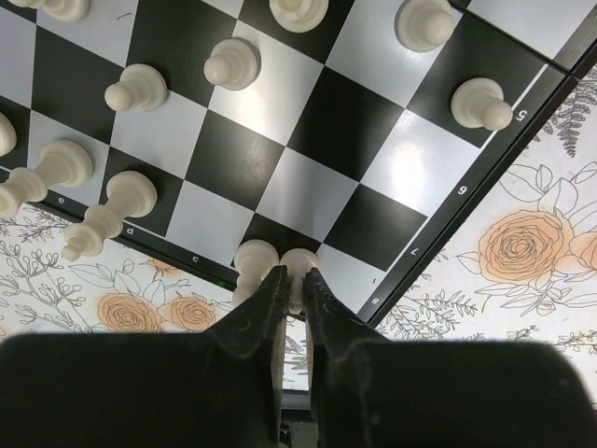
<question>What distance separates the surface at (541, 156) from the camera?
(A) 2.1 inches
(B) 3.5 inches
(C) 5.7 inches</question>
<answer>C</answer>
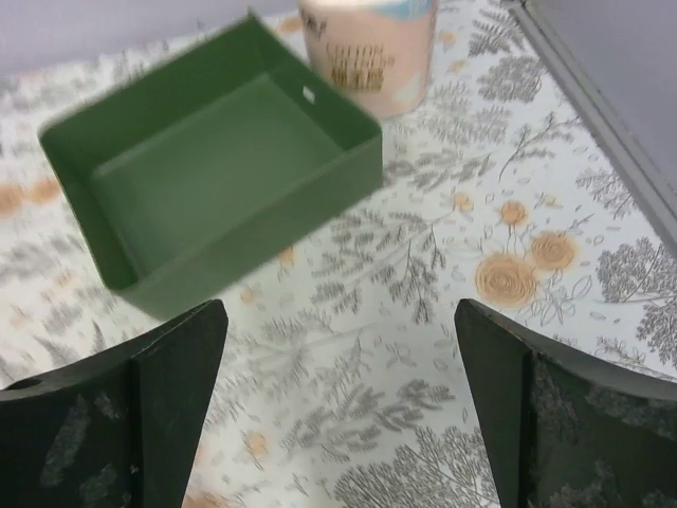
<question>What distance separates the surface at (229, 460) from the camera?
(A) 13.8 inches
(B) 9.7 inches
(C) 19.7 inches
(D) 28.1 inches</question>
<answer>B</answer>
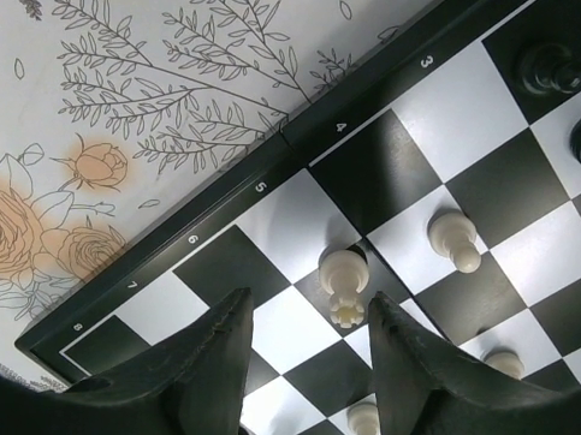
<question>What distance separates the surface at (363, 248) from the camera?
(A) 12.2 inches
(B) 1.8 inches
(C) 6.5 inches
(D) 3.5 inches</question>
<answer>C</answer>
